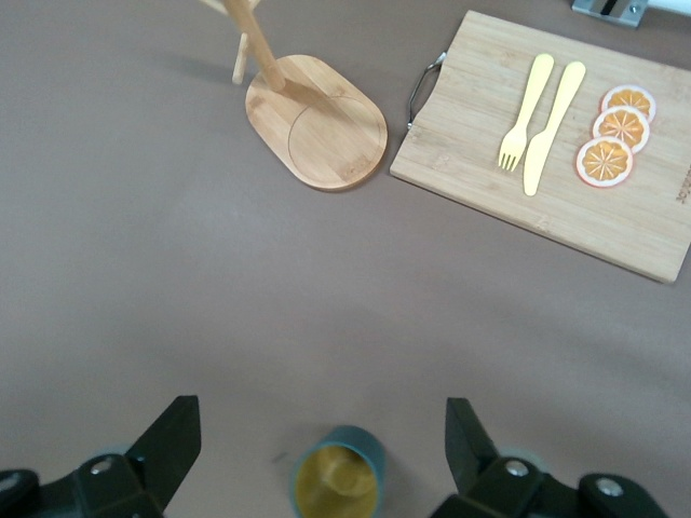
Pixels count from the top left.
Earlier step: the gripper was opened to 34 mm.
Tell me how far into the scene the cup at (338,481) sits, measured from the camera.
The picture puts the cup at (338,481) at a depth of 17.9 in.
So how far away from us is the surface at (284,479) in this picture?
The surface at (284,479) sits 18.4 in from the camera.
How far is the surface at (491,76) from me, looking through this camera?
The camera is separated from the surface at (491,76) by 20.0 in.
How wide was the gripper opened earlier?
34 mm
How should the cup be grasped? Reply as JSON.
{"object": "cup", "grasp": "close the fingers on opposite sides of the outer wall", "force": "gentle", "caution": "keep it upright while lifting"}
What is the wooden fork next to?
The fork is next to a wooden knife on the cutting board.
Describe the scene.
A grey-brown surface holds a wooden stand with pegs and a wooden board with a metal handle. Pale cutlery and round citrus slices lie on the board. A cup, blue outside and yellow inside, sits near the black gripper fingers.
